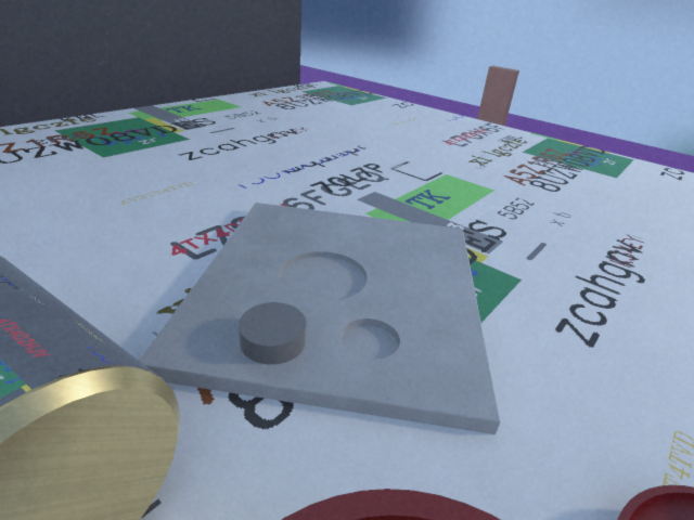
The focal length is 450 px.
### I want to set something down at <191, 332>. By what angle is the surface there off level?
approximately 0°

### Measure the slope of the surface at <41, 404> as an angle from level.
approximately 45°

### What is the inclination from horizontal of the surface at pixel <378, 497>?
approximately 0°

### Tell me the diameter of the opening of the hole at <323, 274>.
approximately 5 cm

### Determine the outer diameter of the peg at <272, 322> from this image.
approximately 3 cm

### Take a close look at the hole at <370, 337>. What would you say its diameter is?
approximately 3 cm

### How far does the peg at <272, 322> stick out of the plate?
approximately 1 cm

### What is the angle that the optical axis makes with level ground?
approximately 32°

